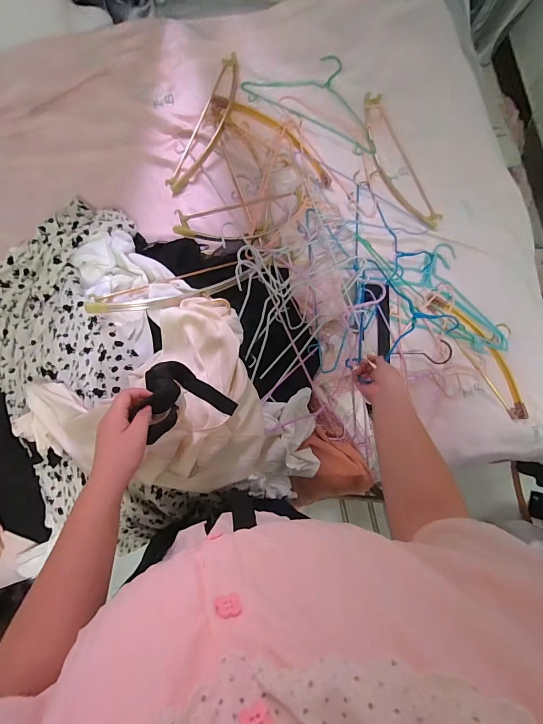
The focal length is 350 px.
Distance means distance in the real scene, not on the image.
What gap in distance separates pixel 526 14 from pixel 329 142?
0.92 m

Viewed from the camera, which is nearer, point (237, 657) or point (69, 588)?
point (237, 657)

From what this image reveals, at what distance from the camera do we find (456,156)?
872 mm

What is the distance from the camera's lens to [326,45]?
2.878ft

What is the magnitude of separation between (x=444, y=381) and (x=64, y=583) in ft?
2.69

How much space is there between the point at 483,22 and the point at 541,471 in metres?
1.56

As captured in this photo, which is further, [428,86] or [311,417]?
[428,86]

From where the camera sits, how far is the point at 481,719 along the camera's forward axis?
0.463 ft

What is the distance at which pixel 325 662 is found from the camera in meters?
0.17

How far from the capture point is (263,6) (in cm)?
87.1

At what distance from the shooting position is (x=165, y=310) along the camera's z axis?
597mm

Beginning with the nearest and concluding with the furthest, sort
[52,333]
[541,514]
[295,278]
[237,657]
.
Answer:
[237,657]
[52,333]
[295,278]
[541,514]

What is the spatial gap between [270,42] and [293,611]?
114.8 centimetres

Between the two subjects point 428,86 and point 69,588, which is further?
point 428,86

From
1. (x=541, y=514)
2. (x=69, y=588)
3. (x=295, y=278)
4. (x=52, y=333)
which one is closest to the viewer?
(x=69, y=588)

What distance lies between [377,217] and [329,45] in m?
0.45

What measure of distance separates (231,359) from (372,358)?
0.844ft

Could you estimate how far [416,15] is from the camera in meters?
0.82

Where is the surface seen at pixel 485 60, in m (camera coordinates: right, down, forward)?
(0.775, -1.092, 1.255)

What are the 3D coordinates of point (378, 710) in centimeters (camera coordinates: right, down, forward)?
(4.7, 15.3, 15.3)

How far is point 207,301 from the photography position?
26.07 inches

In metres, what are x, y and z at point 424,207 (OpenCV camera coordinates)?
(0.389, -0.394, 0.882)

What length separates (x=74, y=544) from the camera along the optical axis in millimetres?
342
